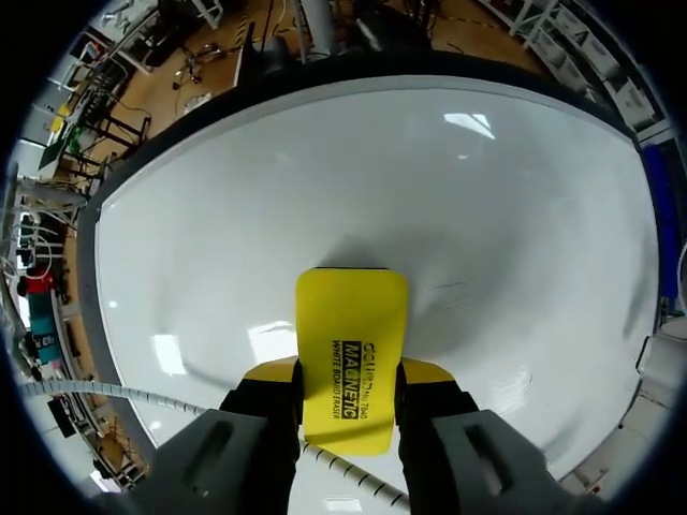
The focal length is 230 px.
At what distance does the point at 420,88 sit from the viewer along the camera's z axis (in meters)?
0.121

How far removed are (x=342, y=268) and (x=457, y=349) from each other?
91 mm

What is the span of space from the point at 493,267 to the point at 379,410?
10.4cm

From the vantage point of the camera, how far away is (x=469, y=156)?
12.0 cm

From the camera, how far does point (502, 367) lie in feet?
0.388

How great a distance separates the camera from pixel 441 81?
0.120 metres

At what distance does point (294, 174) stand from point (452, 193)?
9.6 centimetres

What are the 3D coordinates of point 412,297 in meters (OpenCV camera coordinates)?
(0.036, 0.020, 0.123)

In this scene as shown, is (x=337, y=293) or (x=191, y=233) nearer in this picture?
(x=337, y=293)

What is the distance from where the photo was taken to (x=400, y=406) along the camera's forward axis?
0.075 m

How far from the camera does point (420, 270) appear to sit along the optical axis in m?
0.123

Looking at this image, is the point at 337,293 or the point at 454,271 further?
the point at 454,271

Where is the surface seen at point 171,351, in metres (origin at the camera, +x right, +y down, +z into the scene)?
(-0.151, 0.075, 0.137)

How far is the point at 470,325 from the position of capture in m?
0.121

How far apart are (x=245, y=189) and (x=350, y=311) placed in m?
0.105

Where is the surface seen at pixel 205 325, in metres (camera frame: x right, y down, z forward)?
(-0.102, 0.045, 0.133)

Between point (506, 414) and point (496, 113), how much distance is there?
9.31 inches

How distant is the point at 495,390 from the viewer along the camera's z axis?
119 millimetres

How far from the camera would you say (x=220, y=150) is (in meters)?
0.133

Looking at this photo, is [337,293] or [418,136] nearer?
[337,293]

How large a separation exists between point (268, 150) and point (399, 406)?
0.526ft
